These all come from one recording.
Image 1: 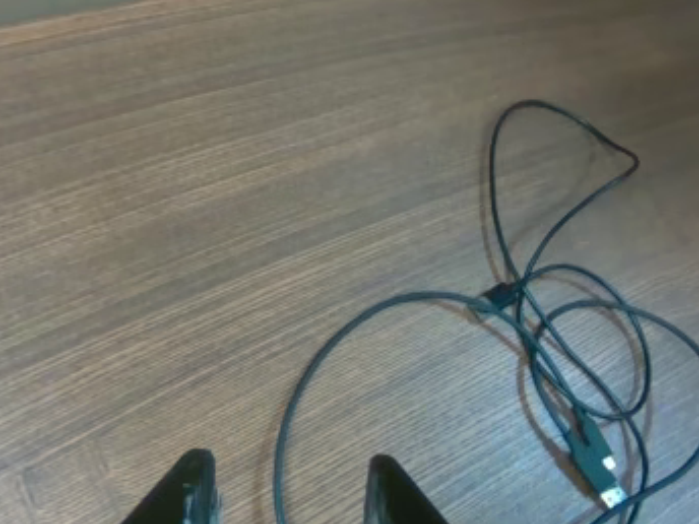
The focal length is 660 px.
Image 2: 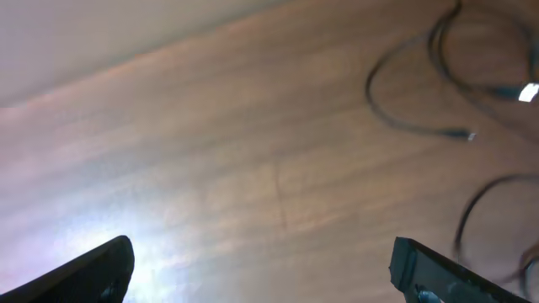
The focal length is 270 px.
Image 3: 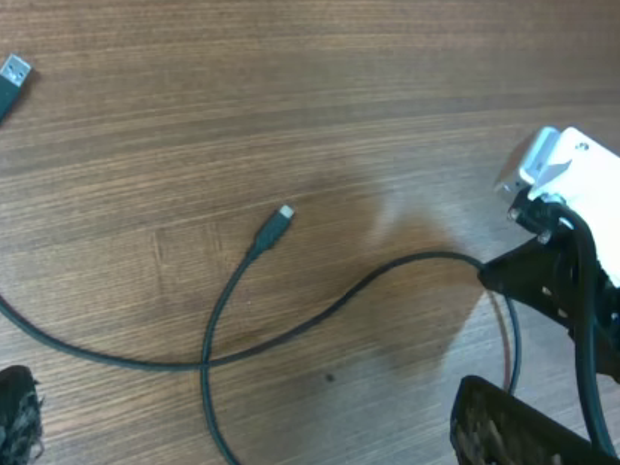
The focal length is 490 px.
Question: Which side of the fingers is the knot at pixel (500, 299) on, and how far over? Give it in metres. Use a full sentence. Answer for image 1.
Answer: The off-center distance of the knot at pixel (500, 299) from the gripper centerline is 0.131 m to the right.

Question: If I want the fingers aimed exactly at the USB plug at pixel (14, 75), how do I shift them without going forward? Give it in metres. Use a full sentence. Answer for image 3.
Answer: Depth aside, aligning with the USB plug at pixel (14, 75) needs a move of 0.126 m to the left and 0.031 m up.

